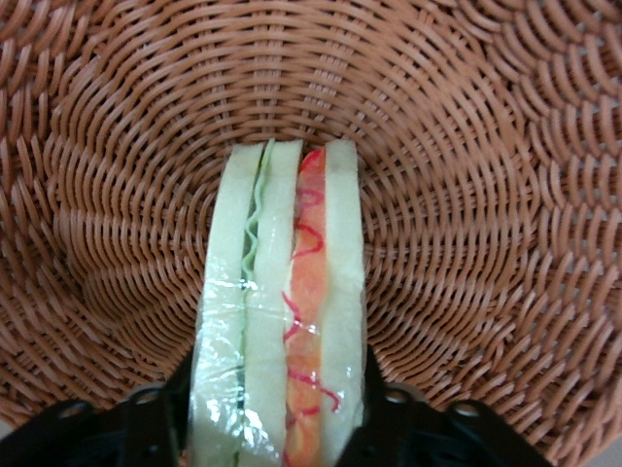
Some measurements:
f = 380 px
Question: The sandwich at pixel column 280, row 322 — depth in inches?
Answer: 4.4

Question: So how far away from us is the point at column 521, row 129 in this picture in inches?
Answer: 5.7

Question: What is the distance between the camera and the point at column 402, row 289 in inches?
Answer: 6.9

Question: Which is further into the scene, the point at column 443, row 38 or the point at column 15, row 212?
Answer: point at column 15, row 212

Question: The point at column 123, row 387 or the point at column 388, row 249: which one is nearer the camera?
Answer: point at column 388, row 249

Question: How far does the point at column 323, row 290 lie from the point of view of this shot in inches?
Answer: 4.5

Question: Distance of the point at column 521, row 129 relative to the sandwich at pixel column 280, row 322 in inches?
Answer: 4.6

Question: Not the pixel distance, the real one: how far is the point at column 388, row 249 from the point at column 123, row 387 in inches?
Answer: 6.1

